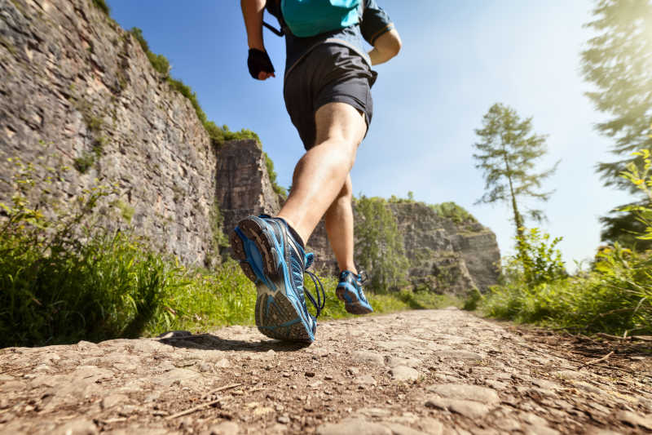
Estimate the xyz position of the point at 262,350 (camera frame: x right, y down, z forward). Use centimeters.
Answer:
(-25, 52, 110)

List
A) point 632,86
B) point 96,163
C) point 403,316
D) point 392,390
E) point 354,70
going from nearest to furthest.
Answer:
point 392,390
point 354,70
point 403,316
point 96,163
point 632,86

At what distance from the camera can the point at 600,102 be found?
10.5 m

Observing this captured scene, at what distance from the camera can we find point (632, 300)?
1.61 meters

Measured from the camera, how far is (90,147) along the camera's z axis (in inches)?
172

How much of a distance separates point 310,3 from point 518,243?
16.1ft

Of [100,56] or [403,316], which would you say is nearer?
[403,316]

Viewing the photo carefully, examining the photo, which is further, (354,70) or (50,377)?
(354,70)

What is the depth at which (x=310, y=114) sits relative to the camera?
5.16 ft

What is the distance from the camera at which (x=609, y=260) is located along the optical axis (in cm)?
194

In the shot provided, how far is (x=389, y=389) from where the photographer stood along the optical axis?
2.19ft

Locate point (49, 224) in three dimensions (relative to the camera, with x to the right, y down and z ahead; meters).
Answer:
(-1.95, 0.05, 1.98)

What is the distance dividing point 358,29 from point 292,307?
1.53 m

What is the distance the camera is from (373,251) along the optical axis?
13.7m

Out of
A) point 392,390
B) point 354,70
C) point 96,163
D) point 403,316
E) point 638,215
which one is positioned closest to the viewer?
point 392,390

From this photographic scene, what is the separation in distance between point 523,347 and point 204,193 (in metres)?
8.73

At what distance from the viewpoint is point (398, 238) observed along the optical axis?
48.5 ft

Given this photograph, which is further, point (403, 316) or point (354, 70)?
point (403, 316)

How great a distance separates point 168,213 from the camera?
21.1 feet

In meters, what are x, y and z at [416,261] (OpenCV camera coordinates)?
(4.97, 2.43, 15.52)

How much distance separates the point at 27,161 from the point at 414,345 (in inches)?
177

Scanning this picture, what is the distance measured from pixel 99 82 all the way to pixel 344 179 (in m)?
5.69

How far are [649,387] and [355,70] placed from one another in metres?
1.52
